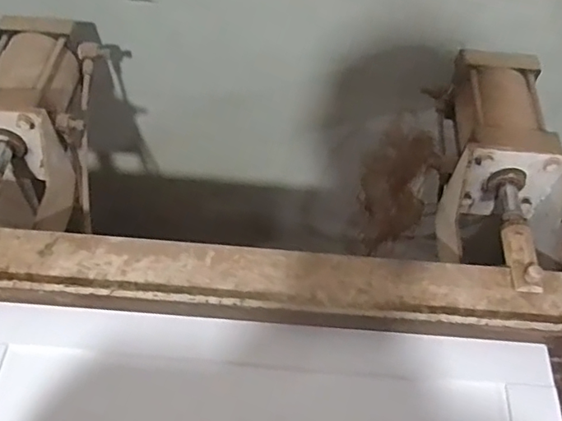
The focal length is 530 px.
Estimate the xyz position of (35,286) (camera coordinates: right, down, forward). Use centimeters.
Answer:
(-27.3, 8.5, 58.9)

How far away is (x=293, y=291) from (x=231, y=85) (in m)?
0.513

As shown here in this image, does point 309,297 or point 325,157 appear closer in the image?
point 309,297

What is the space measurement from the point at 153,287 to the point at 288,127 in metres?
0.531

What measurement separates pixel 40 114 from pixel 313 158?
0.573m

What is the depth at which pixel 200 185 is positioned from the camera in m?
1.253

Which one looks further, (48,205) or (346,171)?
(346,171)

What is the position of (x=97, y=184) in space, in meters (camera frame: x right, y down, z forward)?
(-0.409, -0.056, 1.193)

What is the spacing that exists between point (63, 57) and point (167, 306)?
44.6cm

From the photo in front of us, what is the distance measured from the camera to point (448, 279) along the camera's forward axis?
63.1cm

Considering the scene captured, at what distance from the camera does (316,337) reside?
0.639 meters

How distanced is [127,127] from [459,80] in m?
0.683

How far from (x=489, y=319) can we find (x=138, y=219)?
2.912 ft

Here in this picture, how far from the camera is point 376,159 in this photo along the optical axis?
1114mm

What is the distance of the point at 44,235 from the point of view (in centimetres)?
64.9

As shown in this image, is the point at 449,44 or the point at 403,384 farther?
the point at 449,44

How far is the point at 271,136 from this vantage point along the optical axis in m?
1.072

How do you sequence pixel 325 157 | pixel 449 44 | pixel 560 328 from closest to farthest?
pixel 560 328 < pixel 449 44 < pixel 325 157

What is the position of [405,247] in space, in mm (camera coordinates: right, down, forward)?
(316, 94, 1347)

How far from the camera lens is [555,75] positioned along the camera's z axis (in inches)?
35.92

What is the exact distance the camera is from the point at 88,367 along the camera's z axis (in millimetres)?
578

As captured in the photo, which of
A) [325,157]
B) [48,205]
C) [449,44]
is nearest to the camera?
[48,205]

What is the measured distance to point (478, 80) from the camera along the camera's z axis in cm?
77.4
